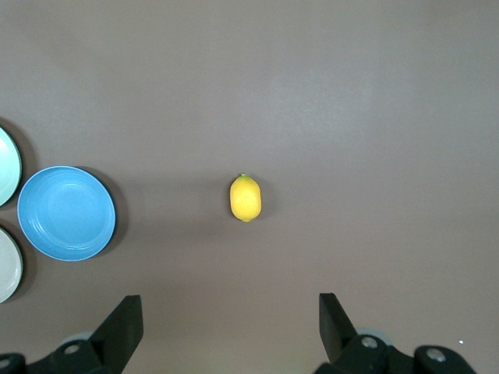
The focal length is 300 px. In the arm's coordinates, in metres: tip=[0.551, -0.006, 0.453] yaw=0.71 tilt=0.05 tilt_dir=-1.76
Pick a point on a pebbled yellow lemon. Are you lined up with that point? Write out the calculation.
Pebbled yellow lemon: pixel (245, 190)
Going straight down, the gripper lands at: (251, 189)
Offset right in the picture ≈ -0.011 m
Offset up in the picture ≈ -0.002 m
Picture right, in the arm's axes = (cos(yaw), sin(yaw)) = (cos(0.71), sin(0.71)) = (0.758, 0.652)
Picture up, in the arm's axes = (-sin(yaw), cos(yaw)) = (-0.652, 0.758)
Move = offset right · picture right + offset up · picture up = -0.011 · (0.758, 0.652) + (-0.002) · (-0.652, 0.758) = (-0.007, -0.009) m
Goal = tip + move = (0.551, -0.006) + (-0.007, -0.009) = (0.544, -0.015) m
Distance to move = √((-0.007)² + (-0.009)²) = 0.011 m
Lined up (within 0.02 m)? 0.011 < 0.02, so yes
